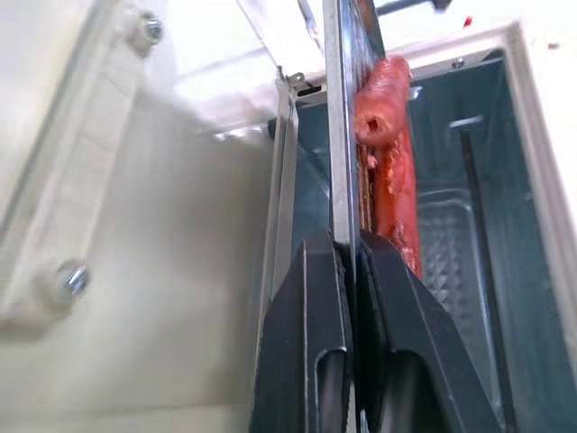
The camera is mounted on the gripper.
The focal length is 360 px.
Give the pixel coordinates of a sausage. <388, 143>
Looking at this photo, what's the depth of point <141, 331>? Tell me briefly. About 17.7 cm.
